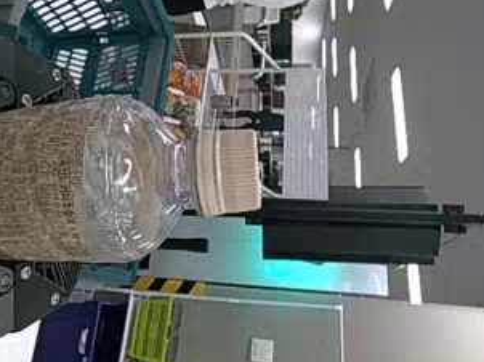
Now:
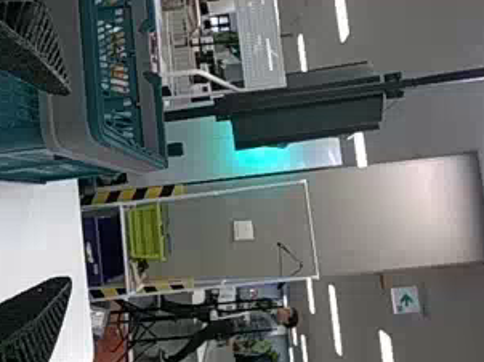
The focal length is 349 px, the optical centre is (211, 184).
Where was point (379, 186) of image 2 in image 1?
[433, 330]
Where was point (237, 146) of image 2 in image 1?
[267, 254]
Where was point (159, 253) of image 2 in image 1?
[160, 359]
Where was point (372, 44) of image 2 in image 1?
[433, 169]
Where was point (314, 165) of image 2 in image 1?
[355, 291]
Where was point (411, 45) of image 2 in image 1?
[477, 176]
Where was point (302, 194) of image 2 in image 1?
[335, 322]
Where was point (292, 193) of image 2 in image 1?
[324, 318]
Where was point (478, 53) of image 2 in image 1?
out of view
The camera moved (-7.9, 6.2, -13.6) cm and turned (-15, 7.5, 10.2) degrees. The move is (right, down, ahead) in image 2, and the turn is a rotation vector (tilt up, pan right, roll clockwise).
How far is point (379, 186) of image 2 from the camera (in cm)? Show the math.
In image 1: (433, 330)
Lens distortion: small
With the camera's turn undone = (433, 330) rotated by (15, -7.5, -10.2) degrees = (375, 193)
Parallax in y = 193 - 186 = 7 px, too small to triangulate
Estimated depth ≈ 226.4 cm
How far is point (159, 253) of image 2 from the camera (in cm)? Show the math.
In image 1: (160, 359)
Lens distortion: small
With the camera's turn undone = (160, 359) rotated by (15, -7.5, -10.2) degrees = (141, 268)
Parallax in x = 141 - 159 = -18 px
Pixels from centre = 141 - 211 = -70 px
Depth = (focal length * move right - pixels from centre * move ahead) / parallax = (349 * (-7.9) - (-70) * (-13.6)) / (-18) = (-2757.1 - 952) / (-18) = -3709.1 / (-18) = 206.1 cm
